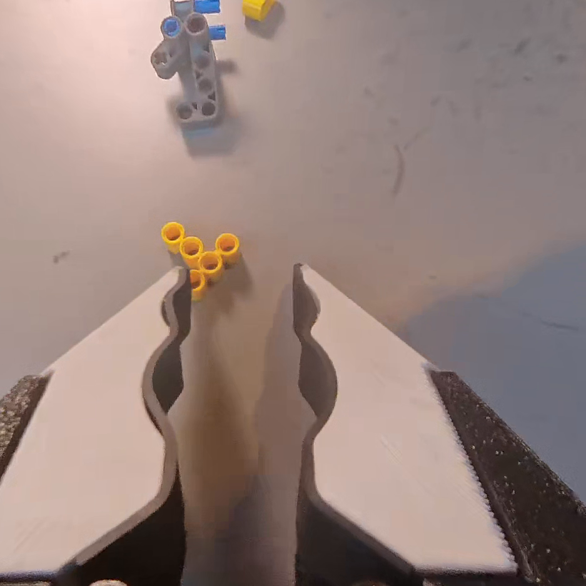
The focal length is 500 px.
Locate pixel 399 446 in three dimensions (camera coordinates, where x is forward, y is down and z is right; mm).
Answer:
(81, 25, 16)

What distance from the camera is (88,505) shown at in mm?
66

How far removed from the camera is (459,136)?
0.18 meters

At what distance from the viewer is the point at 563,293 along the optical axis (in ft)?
0.54

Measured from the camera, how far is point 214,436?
145mm

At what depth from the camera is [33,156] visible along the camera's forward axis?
177 millimetres

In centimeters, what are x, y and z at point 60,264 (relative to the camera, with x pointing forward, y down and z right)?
(16.3, -0.9, -7.9)

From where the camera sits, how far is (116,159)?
0.18 meters

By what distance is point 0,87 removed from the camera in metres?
0.19

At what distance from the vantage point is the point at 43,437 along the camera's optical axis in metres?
0.08

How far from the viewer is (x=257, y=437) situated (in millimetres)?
146
